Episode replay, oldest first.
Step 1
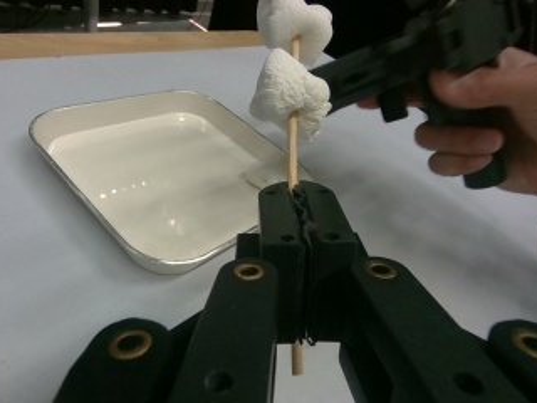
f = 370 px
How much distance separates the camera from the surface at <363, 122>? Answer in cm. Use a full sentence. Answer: The picture puts the surface at <363, 122> at a depth of 43.0 centimeters.
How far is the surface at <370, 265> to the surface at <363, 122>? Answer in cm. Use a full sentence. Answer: Going straight from the surface at <370, 265> to the surface at <363, 122> covers 38.0 centimeters.
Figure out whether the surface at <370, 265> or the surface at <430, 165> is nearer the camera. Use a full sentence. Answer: Comparing the surface at <430, 165> with the surface at <370, 265>, the nearer to the camera is the surface at <370, 265>.
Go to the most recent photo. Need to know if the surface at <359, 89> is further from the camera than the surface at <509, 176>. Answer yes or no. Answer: no
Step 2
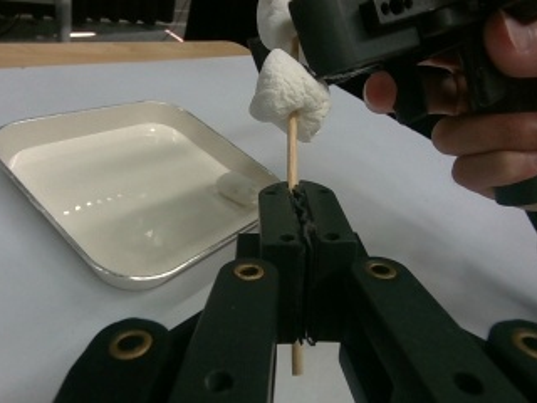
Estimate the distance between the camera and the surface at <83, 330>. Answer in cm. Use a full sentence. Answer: In this image, the depth of the surface at <83, 330> is roughly 16.3 centimeters.
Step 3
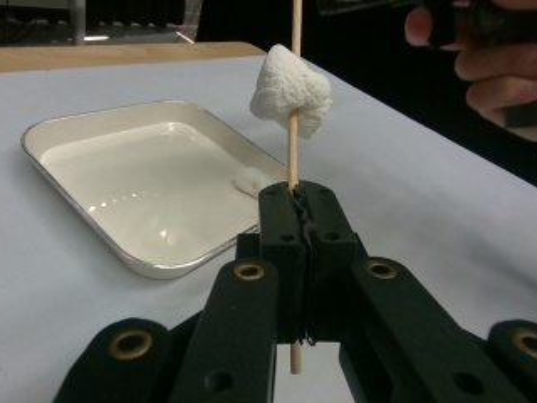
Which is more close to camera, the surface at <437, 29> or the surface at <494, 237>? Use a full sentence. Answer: Of the surface at <437, 29> and the surface at <494, 237>, the one in front from the camera's view is the surface at <437, 29>.
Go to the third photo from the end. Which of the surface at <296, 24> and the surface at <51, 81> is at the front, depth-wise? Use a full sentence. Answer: Of the two, the surface at <296, 24> and the surface at <51, 81>, the one nearest the camera is the surface at <296, 24>.
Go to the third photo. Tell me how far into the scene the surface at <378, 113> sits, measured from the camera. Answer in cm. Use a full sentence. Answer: The distance between the lens and the surface at <378, 113> is 51.0 centimeters.
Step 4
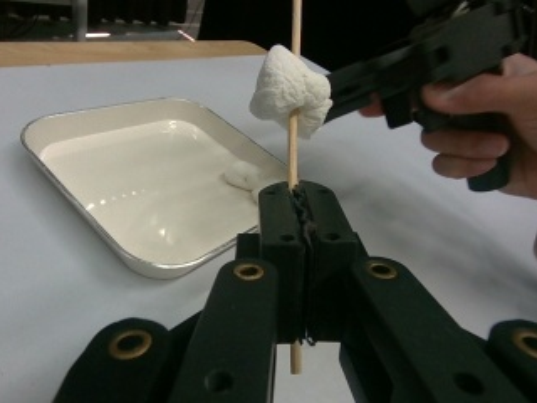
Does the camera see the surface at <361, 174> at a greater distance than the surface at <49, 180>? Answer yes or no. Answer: yes
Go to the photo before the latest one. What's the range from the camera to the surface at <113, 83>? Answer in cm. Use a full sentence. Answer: Looking through the camera, the surface at <113, 83> is about 34.7 centimeters away.
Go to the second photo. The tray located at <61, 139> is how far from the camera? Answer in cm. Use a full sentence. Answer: The tray located at <61, 139> lies at roughly 25.2 centimeters from the camera.
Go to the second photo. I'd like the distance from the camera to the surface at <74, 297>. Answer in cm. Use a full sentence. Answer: The surface at <74, 297> has a depth from the camera of 17.3 centimeters.
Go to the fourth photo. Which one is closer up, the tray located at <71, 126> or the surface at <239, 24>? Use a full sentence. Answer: Between the tray located at <71, 126> and the surface at <239, 24>, the one closer to the camera is the tray located at <71, 126>.
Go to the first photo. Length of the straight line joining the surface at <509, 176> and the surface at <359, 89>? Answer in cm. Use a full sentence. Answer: The distance separating the surface at <509, 176> and the surface at <359, 89> is roughly 13.3 centimeters.
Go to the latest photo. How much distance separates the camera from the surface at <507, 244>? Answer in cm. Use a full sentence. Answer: The distance between the lens and the surface at <507, 244> is 34.7 centimeters.
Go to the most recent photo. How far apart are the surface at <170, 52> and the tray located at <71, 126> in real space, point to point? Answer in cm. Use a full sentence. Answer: Measured point to point, the surface at <170, 52> and the tray located at <71, 126> are 27.1 centimeters apart.
